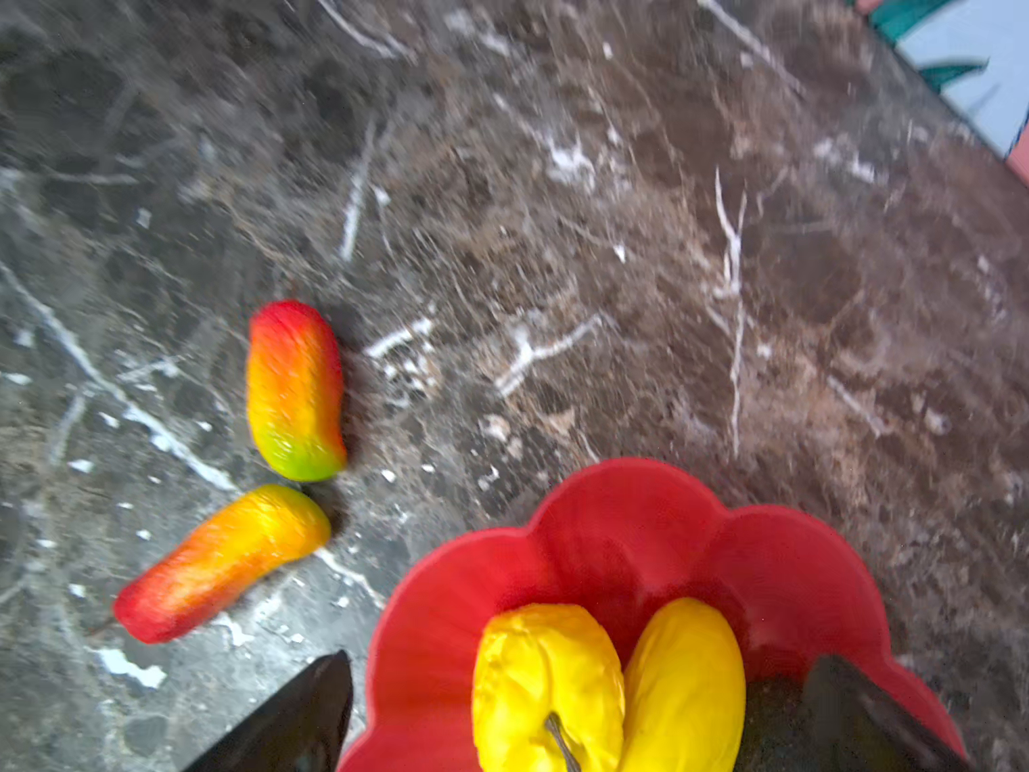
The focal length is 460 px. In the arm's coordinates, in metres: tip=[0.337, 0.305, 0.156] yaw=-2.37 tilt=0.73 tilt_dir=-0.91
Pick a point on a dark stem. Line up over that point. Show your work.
Dark stem: at (572, 769)
Going straight down, the gripper lands at: (550, 616)
Gap right in the image ≈ 0.007 m
Gap up in the image ≈ -0.044 m
Image right, in the arm's axes = (cos(yaw), sin(yaw)) = (cos(-2.37), sin(-2.37)) = (-0.717, -0.697)
Image up, in the arm's axes = (-sin(yaw), cos(yaw)) = (0.697, -0.717)
Move = gap right × image right + gap up × image up = 0.007 × (-0.717, -0.697) + (-0.044) × (0.697, -0.717) = (-0.036, 0.027) m
New position = tip + move = (0.337, 0.305) + (-0.036, 0.027) = (0.301, 0.332) m
Length of the move = √((-0.036)² + 0.027²) = 0.045 m
Lined up before the move (within 0.02 m)? 0.045 ≥ 0.02, so no
